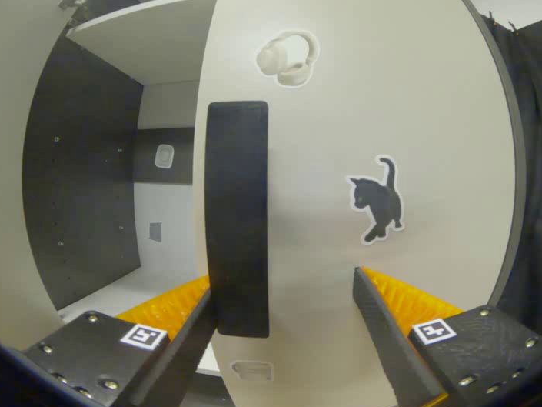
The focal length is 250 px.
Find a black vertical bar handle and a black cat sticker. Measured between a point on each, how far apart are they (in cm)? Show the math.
Black vertical bar handle: at (235, 155), depth ≈ 11.4 cm
Black cat sticker: at (375, 197), depth ≈ 14.4 cm
Gap in the image plane ≈ 8.4 cm
Depth gap = 14.4 - 11.4 = 3.0 cm
Total distance = √(gap in the image plane² + depth gap²) = √(8.4² + 3.0²) = 8.9 cm
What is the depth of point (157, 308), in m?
0.09
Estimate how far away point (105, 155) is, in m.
0.34
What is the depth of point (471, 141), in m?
0.14
